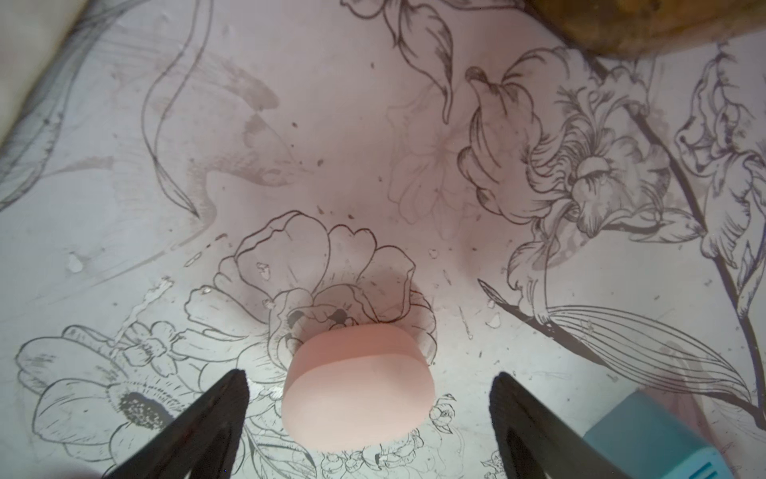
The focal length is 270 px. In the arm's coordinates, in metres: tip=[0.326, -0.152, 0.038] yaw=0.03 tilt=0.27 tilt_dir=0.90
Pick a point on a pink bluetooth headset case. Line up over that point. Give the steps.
Pink bluetooth headset case: pixel (359, 384)
Spot straight below the gripper: (369, 380)
Gap right in the image ~ -0.003 m
Gap up in the image ~ -0.001 m
Image right, in the arm's axes = (cos(yaw), sin(yaw)) = (cos(0.03), sin(0.03)) = (1.000, 0.030)
Image up, in the arm's axes = (-sin(yaw), cos(yaw)) = (-0.030, 1.000)
Move = gap right * image right + gap up * image up = -0.003 * (1.000, 0.030) + (-0.001) * (-0.030, 1.000) = (-0.003, -0.001) m
Goal = tip + move = (0.326, -0.152) + (-0.003, -0.001) = (0.323, -0.153) m
Distance to move = sqrt((-0.003)**2 + (-0.001)**2) = 0.003 m
Lined up already (within 0.02 m)? 0.003 < 0.02, so yes
